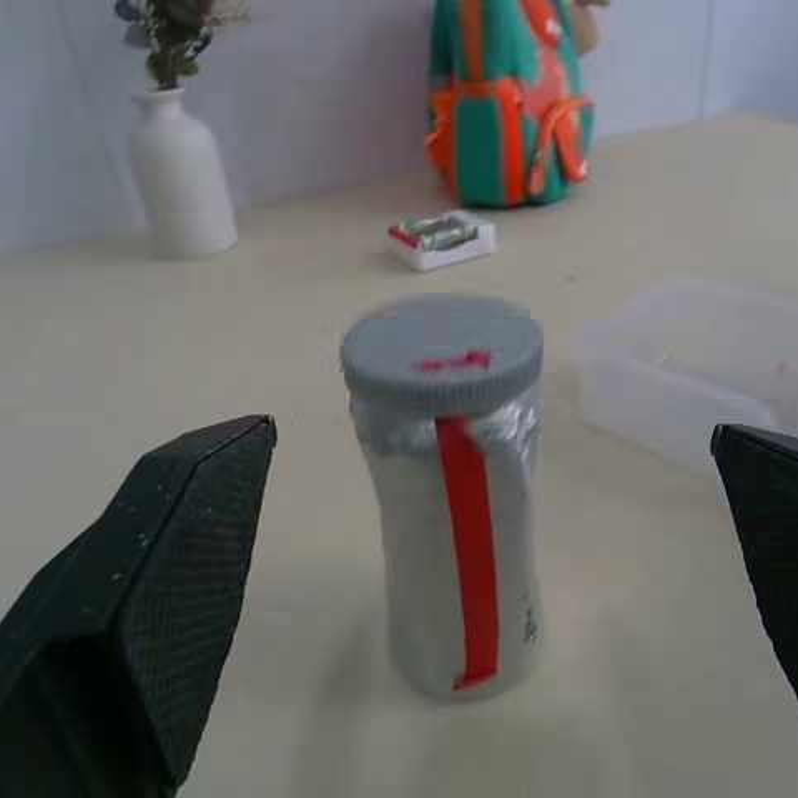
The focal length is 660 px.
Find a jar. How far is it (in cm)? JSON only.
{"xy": [446, 517], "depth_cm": 16.6}
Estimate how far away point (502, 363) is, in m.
0.15
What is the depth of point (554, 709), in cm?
19.6
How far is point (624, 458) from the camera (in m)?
0.30
